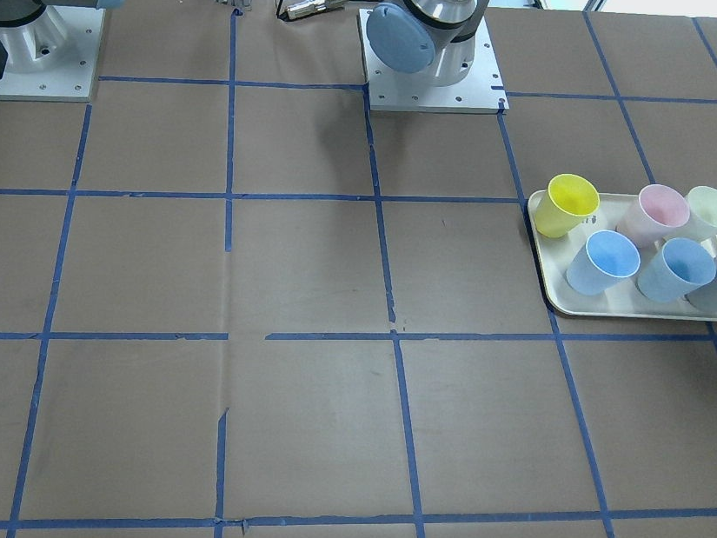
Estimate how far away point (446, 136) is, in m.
1.049
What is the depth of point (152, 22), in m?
1.159
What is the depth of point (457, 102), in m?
1.081
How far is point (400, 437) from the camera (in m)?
0.797
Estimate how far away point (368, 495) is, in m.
0.755
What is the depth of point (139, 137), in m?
1.027
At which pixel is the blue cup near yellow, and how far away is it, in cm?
(587, 273), 86.1 cm
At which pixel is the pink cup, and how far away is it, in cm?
(659, 209), 93.8 cm
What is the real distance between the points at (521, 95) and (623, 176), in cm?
22.7
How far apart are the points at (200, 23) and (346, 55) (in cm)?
28.6
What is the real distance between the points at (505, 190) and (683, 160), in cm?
33.3
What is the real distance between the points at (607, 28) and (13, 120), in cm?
115.0
